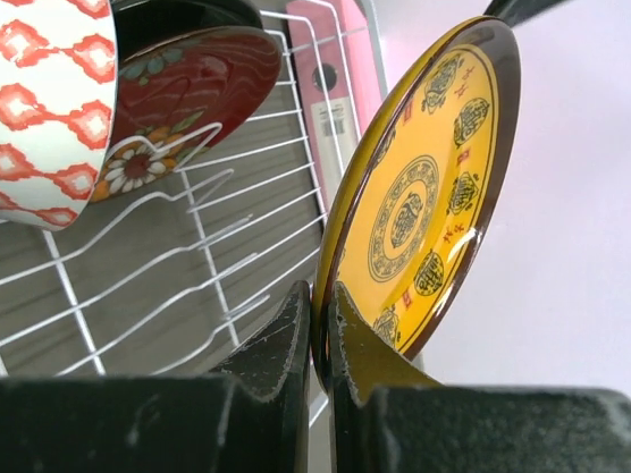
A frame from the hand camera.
Of the point at (423, 393) and the point at (400, 3), nearest the camera position is the point at (423, 393).
By my estimate, the point at (387, 33) is 72 cm from the camera.
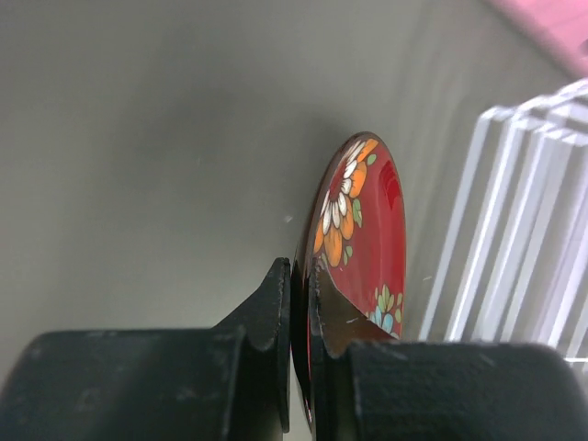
Of the point at (59, 159) and the point at (433, 168), nearest the camera position is the point at (59, 159).
By my estimate, the point at (383, 232) is 21 cm from the camera.
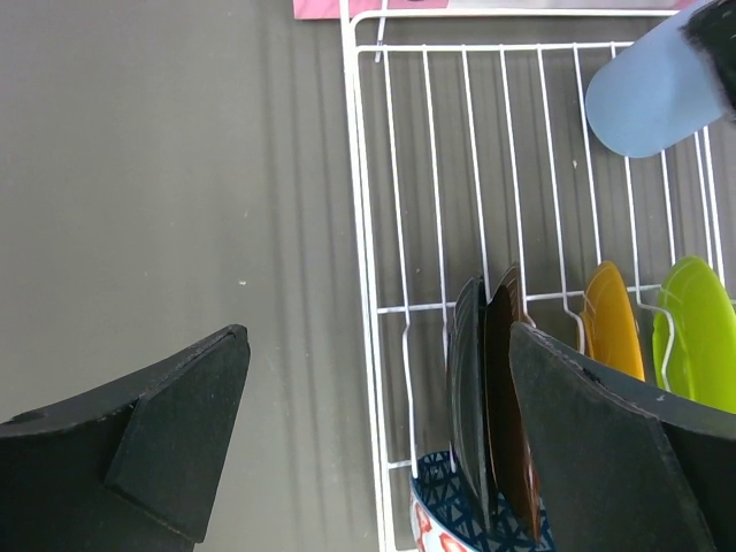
Of the point at (659, 504) and the point at (179, 202), nearest the camera position is the point at (659, 504).
By my estimate, the point at (59, 516) is 6 cm from the camera.
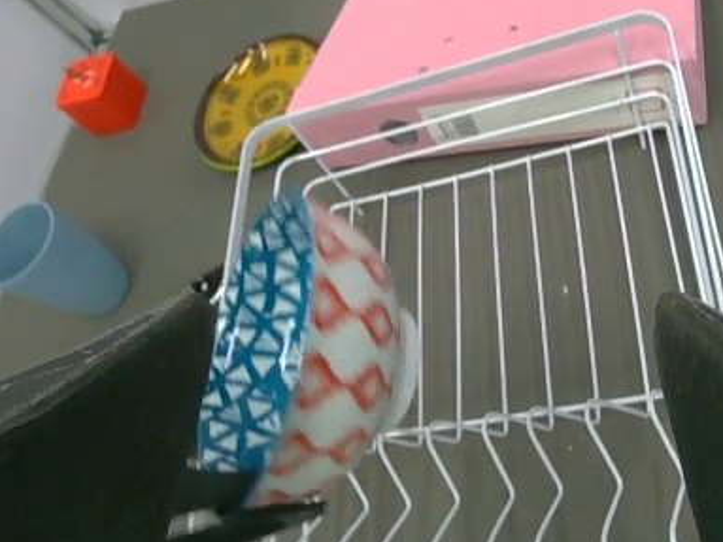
Of the point at (319, 325) and the point at (676, 38), nearest the camera position is the point at (319, 325).
By my estimate, the point at (718, 367) is 11 cm from the camera.
